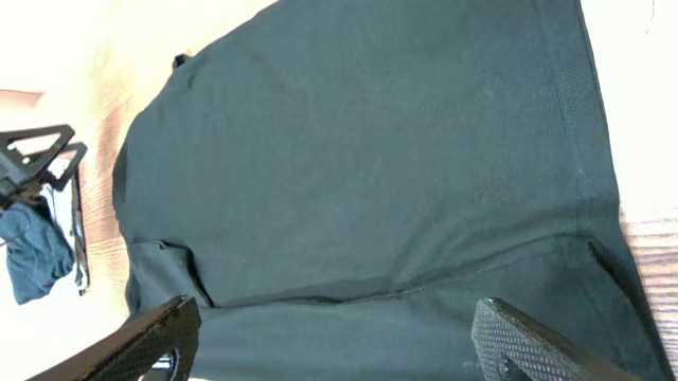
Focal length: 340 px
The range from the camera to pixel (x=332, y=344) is 30.3 cm.
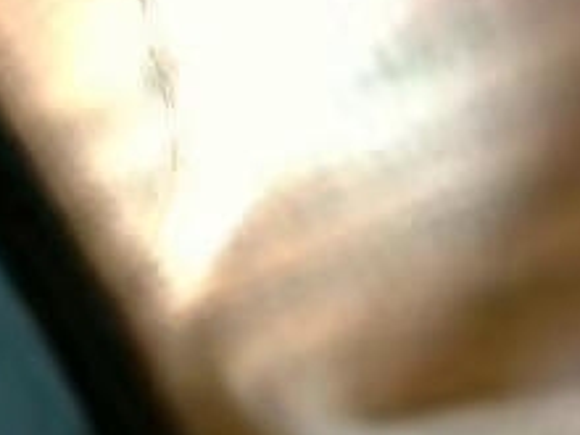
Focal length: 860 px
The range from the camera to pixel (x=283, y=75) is 10.1 cm.
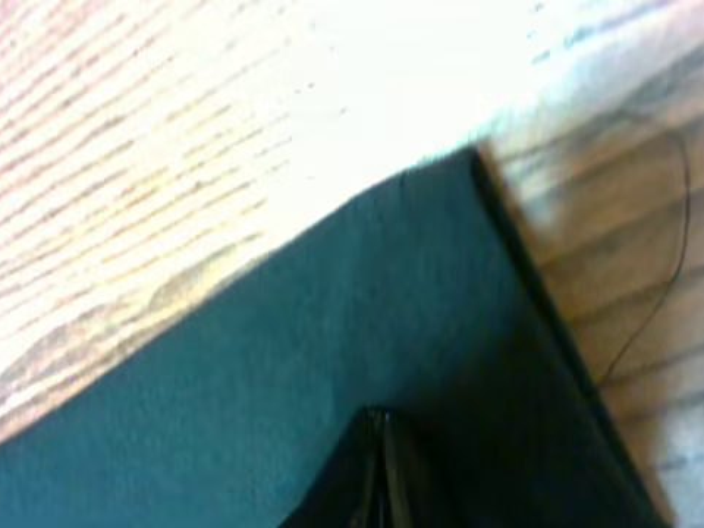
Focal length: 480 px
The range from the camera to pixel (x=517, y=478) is 9.0 cm.
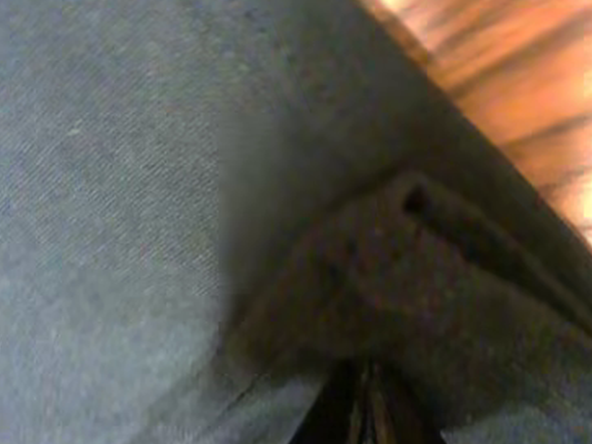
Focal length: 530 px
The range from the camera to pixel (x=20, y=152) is 9.6 cm.
